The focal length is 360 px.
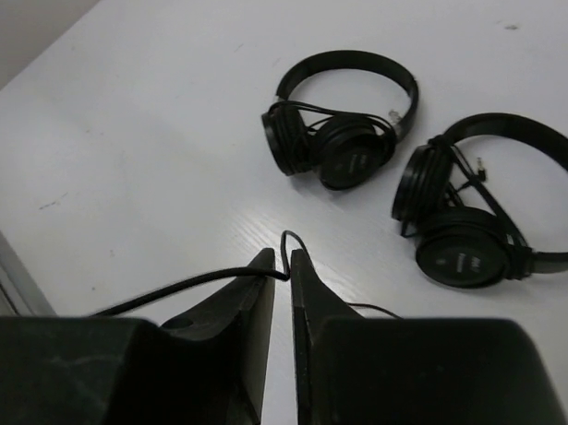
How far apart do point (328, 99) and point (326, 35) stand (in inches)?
3.96

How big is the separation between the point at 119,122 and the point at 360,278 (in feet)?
1.21

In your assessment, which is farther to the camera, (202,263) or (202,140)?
(202,140)

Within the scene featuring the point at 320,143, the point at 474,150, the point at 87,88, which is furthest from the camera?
the point at 87,88

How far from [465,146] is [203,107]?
0.988 feet

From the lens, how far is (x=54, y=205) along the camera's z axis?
0.45m

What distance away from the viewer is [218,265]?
14.18 inches

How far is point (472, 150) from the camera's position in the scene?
13.22 inches

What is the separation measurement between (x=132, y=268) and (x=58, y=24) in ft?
1.50

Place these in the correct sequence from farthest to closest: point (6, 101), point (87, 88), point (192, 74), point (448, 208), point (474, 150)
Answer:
1. point (6, 101)
2. point (87, 88)
3. point (192, 74)
4. point (474, 150)
5. point (448, 208)

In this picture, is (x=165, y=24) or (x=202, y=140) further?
(x=165, y=24)

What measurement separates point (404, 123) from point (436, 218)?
0.376ft

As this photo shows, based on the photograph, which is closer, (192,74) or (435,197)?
(435,197)

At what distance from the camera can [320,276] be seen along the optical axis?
0.11 m

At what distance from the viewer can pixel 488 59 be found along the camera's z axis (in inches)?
14.63

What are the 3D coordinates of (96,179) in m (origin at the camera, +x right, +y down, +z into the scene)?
(-0.229, -0.041, 0.447)

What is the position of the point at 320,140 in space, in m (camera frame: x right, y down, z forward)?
(0.031, -0.063, 0.314)

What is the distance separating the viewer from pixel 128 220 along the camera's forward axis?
0.41 m

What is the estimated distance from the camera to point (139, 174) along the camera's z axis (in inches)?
17.00

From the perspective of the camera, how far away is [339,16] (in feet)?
1.48

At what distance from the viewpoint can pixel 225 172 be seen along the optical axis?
0.40 meters

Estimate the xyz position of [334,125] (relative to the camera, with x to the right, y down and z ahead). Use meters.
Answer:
(0.044, -0.075, 0.310)

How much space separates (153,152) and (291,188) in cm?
18.4
